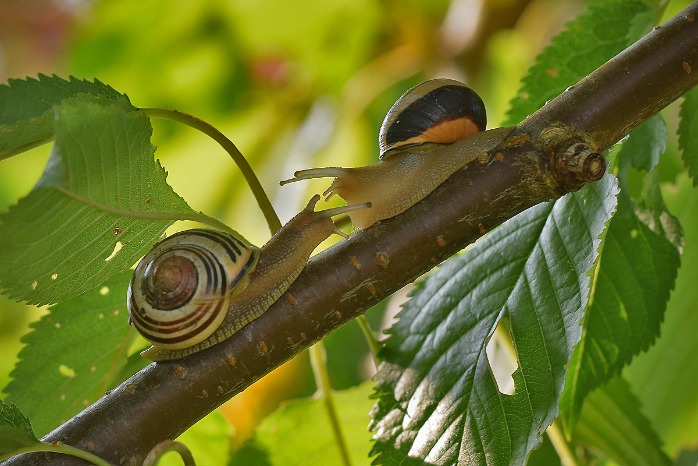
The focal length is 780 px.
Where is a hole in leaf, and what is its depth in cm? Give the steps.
Position in the image: (502, 357)
Opposite edges: (499, 319), (505, 394)
Size in the image = √((505 - 499)² + (394 - 319)²) = 75 px
Physical size ≈ 1.6 cm
Distance from the camera = focal length · physical size / size in the image = 780 · 1.6 / 75 = 16.6 cm
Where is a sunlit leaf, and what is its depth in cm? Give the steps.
Position in the image: (627, 280)
Opposite edges: (568, 434), (663, 123)
Size in the image = √((663 - 568)² + (434 - 123)²) = 325 px
Physical size ≈ 5.6 cm
Distance from the camera = focal length · physical size / size in the image = 780 · 5.6 / 325 = 13.4 cm
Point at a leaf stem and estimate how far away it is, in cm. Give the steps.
Position in the image: (150, 214)
Opposite edges: (53, 187), (239, 235)
Size in the image = √((239 - 53)² + (235 - 187)²) = 192 px
Physical size ≈ 2.9 cm
Distance from the camera = focal length · physical size / size in the image = 780 · 2.9 / 192 = 11.8 cm
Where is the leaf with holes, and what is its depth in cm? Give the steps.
Position in the image: (72, 354)
Opposite edges: (28, 414), (131, 273)
Size in the image = √((131 - 28)² + (414 - 273)²) = 175 px
Physical size ≈ 3.1 cm
Distance from the camera = focal length · physical size / size in the image = 780 · 3.1 / 175 = 13.8 cm
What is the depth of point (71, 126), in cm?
9.6
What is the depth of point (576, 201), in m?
0.12
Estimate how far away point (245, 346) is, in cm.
10.8
